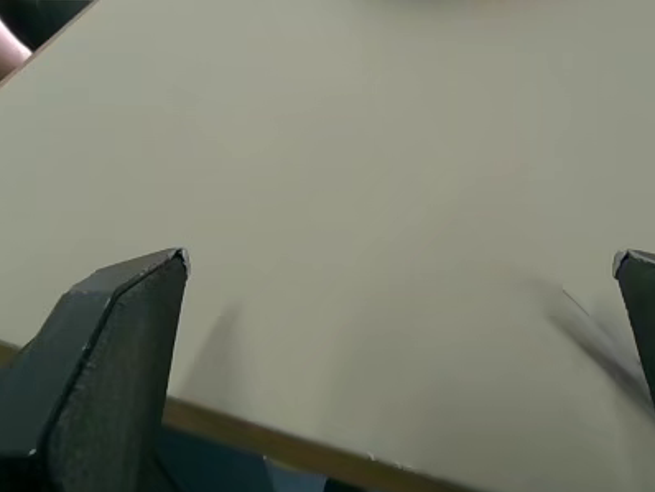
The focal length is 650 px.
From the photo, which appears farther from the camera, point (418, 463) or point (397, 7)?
point (397, 7)

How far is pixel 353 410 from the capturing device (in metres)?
0.11

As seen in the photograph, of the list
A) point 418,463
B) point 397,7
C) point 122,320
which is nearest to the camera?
point 122,320

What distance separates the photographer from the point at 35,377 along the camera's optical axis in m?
0.06

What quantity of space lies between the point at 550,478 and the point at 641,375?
0.03 meters

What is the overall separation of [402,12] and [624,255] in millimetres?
115

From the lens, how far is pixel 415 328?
0.12 m

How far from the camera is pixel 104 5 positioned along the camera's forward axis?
0.21 meters

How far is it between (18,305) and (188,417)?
0.04m

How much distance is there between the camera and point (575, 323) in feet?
0.38

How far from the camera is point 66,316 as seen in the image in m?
0.07

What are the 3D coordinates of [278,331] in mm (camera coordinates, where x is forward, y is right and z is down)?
(122, -9, 16)

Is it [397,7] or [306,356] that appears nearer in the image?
[306,356]

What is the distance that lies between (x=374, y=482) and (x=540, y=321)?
41mm

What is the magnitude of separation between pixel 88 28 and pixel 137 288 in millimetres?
149

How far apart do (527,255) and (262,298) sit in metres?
0.05

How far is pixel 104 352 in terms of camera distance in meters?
0.07

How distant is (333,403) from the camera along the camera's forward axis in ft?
0.36

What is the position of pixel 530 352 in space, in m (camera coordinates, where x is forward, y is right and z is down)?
(0.113, 0.036, 0.019)

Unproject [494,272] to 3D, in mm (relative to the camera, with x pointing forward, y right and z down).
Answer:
(125, 33, 5)

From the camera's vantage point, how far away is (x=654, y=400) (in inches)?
3.86

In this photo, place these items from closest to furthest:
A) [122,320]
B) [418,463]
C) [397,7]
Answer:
1. [122,320]
2. [418,463]
3. [397,7]
